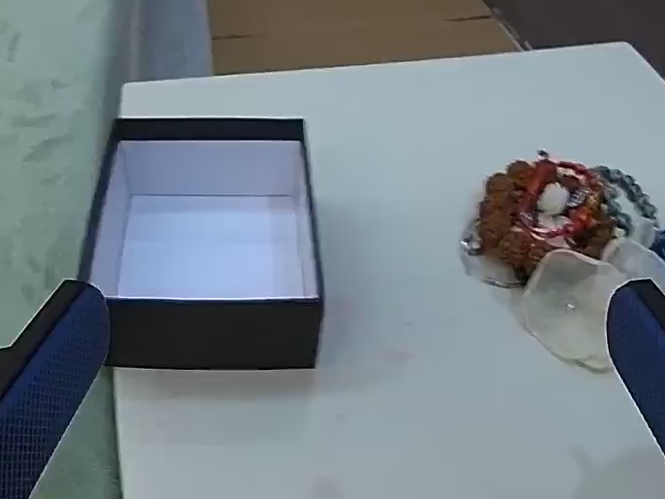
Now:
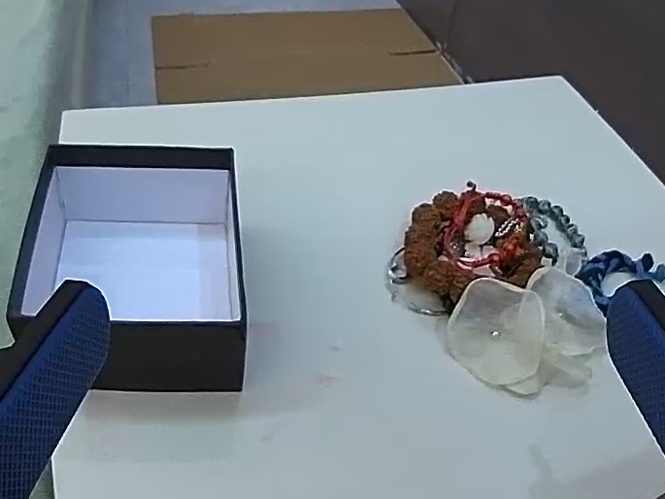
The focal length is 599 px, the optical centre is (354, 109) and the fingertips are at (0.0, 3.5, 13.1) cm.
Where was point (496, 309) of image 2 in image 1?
[571, 281]
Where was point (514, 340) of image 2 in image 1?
[589, 313]
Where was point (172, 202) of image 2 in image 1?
[242, 174]
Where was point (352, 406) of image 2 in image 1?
[426, 381]
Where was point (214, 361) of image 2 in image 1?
[284, 338]
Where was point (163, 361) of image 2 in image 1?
[232, 339]
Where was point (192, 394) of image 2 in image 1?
[263, 371]
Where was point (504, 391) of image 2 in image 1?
[578, 366]
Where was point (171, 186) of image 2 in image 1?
[241, 159]
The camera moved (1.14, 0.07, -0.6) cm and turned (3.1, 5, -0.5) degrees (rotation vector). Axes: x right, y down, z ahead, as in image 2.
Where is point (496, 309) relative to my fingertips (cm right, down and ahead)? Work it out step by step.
Same point in image 1: (571, 281)
Lens distortion: too large to triangulate
Depth ≈ 29.1 cm
Right of the camera ≈ 7.3 cm
Down from the camera ≈ 10.3 cm
From the fingertips = (right, down, depth) - fingertips = (7.3, 10.3, 29.1) - (0.0, 3.5, 13.1) = (7.3, 6.8, 16.0) cm
Is that point where the fingertips would close? no
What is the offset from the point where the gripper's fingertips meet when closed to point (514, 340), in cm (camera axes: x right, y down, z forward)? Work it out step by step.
Same point in image 1: (589, 313)
Lens distortion: too large to triangulate
Depth ≈ 28.8 cm
Right of the camera ≈ 8.4 cm
Down from the camera ≈ 12.0 cm
From the fingertips = (right, down, depth) - fingertips = (8.4, 12.0, 28.8) - (0.0, 3.5, 13.1) = (8.4, 8.5, 15.7) cm
Is that point where the fingertips would close? no
